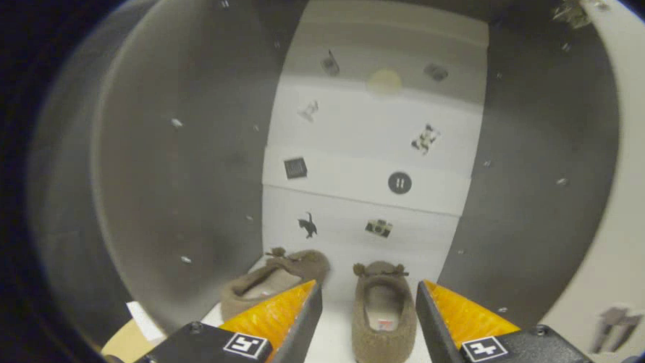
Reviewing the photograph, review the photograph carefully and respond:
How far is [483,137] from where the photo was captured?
0.931 feet

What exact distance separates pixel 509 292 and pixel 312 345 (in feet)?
0.750

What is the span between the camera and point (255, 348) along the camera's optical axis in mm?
66

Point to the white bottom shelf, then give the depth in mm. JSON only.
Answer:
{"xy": [334, 351], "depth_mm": 199}

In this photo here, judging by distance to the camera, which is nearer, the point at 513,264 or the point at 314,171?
the point at 513,264

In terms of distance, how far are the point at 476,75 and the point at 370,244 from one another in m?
0.369

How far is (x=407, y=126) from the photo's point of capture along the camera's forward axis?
0.319 meters

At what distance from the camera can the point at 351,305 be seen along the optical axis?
0.300m

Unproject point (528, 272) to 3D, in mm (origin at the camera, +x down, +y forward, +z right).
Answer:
(92, 128, 176)

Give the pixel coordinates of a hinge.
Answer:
(573, 6)

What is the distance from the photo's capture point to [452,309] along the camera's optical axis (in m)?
0.091

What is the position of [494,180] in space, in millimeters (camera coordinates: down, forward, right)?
(-5, 239, 218)

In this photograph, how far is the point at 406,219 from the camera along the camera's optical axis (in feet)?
1.117

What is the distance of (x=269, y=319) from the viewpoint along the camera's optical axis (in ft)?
0.319

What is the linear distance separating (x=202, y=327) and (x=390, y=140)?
332mm

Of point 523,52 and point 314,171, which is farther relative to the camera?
point 314,171

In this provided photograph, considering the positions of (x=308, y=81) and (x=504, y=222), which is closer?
(x=504, y=222)

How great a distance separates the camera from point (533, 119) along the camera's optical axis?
0.528ft

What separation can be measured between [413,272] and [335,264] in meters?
0.138
